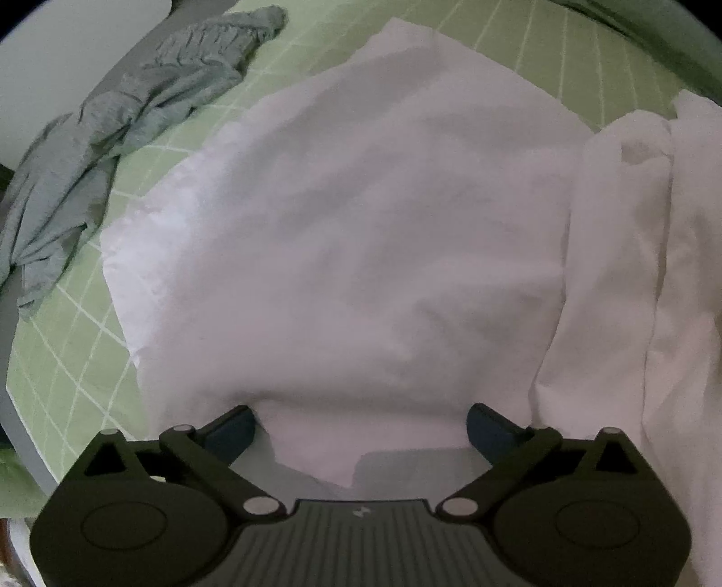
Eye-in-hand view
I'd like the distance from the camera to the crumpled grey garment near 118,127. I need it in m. 0.184m.
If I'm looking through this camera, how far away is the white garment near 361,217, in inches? It's about 6.6in away.
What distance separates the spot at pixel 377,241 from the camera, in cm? Maybe 16.4cm.
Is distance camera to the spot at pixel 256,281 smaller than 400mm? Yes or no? Yes.
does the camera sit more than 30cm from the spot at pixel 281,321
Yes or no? No.
